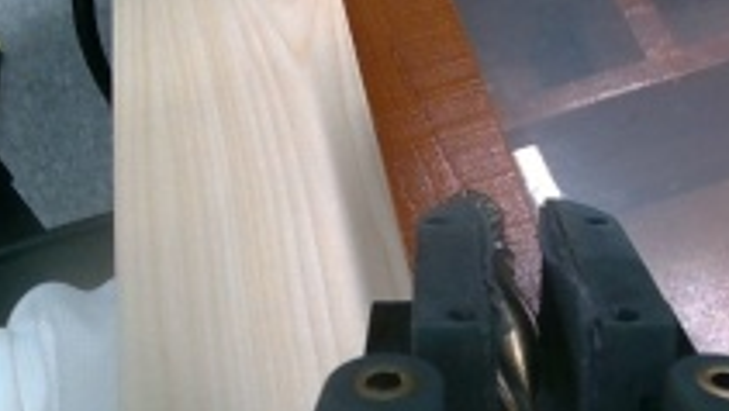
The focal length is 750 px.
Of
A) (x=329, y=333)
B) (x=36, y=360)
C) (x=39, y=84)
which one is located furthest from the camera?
(x=39, y=84)

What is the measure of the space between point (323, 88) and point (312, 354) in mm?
96

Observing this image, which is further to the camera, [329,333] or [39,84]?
[39,84]

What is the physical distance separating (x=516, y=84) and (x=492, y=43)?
0.015 m

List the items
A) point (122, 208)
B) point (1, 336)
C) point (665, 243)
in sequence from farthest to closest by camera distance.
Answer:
point (1, 336)
point (122, 208)
point (665, 243)

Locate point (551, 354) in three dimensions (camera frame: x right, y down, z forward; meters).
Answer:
(0.023, 0.018, 0.090)

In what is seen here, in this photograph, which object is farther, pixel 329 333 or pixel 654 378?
pixel 329 333

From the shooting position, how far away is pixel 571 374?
0.266ft

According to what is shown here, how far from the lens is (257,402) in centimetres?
20.6

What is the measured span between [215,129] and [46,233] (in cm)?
24.2

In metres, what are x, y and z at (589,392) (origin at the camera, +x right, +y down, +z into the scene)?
(0.024, 0.020, 0.077)

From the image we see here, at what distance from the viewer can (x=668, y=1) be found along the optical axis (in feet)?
0.660

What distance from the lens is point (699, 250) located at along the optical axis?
0.171m

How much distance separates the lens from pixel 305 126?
25.4 cm

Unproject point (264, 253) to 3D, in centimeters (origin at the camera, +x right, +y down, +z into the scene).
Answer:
(-2.9, 1.5, 23.1)

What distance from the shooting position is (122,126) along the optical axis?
27.8cm

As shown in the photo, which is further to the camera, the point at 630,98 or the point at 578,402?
the point at 630,98

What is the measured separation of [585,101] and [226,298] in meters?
0.117

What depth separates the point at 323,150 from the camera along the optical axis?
0.808 feet

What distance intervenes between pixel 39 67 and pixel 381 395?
59.35 inches

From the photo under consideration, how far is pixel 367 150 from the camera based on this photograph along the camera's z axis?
24.1 cm

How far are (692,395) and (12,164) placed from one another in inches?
54.77

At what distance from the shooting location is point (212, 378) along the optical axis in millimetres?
213
